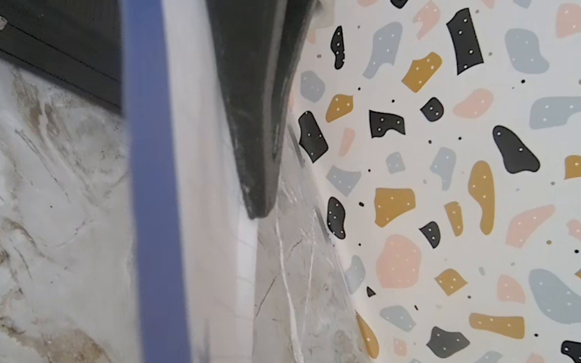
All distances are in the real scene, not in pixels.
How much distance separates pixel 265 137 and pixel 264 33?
24mm

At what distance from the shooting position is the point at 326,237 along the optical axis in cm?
55.9

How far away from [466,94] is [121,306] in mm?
375

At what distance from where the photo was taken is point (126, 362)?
30.5cm

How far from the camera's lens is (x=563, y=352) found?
46.3 centimetres

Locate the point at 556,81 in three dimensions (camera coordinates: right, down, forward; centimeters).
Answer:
(22.7, -7.9, 45.3)

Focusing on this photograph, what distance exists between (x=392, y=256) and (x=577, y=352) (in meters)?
0.185

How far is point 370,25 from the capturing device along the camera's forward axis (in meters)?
0.541

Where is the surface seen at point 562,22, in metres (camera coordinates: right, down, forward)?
(0.227, -0.124, 0.447)

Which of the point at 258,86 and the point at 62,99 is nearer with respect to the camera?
the point at 258,86

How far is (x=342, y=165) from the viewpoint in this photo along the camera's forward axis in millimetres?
578

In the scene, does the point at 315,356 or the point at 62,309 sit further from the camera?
the point at 315,356

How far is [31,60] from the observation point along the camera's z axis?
1.006 ft

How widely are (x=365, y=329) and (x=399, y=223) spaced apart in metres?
0.132

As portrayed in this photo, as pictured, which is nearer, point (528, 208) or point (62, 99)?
point (62, 99)

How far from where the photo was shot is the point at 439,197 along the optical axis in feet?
1.691

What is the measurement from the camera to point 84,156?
33.5 centimetres

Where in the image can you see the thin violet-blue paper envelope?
[146,152]

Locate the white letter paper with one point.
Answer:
(208,209)
